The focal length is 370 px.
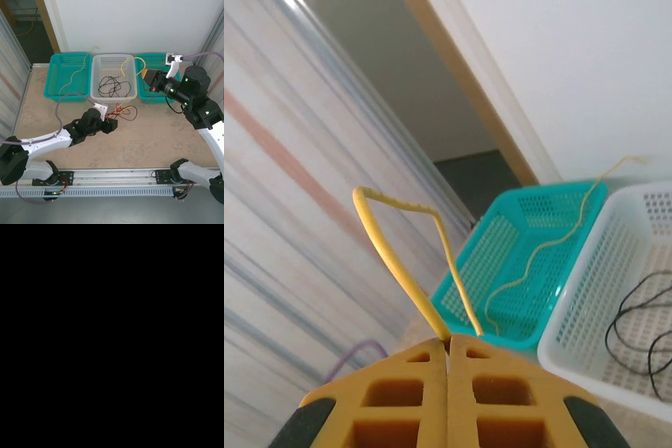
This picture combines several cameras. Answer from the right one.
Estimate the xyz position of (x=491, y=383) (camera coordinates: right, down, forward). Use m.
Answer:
(0.009, 0.032, 0.073)

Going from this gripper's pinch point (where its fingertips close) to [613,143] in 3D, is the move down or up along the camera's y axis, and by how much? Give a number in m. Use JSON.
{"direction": "up", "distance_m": 0.186}

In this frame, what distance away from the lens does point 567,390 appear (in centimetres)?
6.6

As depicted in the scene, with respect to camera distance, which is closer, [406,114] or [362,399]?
[362,399]

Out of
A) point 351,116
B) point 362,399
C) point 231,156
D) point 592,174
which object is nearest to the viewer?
point 362,399

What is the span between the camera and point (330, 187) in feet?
2.71

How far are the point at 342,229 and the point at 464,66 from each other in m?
0.44

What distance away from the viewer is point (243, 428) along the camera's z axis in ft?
2.33

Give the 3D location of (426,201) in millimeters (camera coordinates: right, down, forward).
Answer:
(-59, -62, 992)

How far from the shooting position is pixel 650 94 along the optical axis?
0.58 m

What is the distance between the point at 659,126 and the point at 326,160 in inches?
25.96

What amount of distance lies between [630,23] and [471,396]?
2.004 feet

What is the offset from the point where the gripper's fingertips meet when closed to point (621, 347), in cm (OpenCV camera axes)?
(25.2, 14.7, 44.0)

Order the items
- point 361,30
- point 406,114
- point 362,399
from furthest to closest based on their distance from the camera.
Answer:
point 406,114, point 361,30, point 362,399

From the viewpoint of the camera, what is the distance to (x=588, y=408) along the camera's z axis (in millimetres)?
61

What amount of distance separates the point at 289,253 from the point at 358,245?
6.16 inches

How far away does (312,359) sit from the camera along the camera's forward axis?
798mm

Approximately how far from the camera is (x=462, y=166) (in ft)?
11.34

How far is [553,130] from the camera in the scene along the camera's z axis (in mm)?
755

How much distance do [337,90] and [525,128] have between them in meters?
0.43

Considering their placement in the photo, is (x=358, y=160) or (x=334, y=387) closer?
(x=334, y=387)

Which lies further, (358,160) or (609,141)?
(358,160)

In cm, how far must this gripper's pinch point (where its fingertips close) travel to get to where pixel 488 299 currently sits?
64.3

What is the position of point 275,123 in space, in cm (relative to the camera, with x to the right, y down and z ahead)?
(-35.4, -20.7, 75.0)

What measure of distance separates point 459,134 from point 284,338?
2.77 m

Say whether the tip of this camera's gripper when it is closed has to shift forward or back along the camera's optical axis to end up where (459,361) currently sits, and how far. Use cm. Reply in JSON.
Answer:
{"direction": "back", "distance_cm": 1.7}

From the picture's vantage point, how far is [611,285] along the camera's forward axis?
0.58 metres
